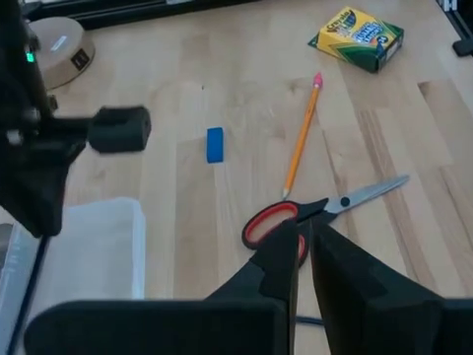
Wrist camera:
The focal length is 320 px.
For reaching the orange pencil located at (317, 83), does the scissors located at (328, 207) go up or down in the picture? up
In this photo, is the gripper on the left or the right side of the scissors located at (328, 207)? left
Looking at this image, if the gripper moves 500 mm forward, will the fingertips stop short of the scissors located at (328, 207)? no
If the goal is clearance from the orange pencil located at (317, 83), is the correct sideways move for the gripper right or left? left
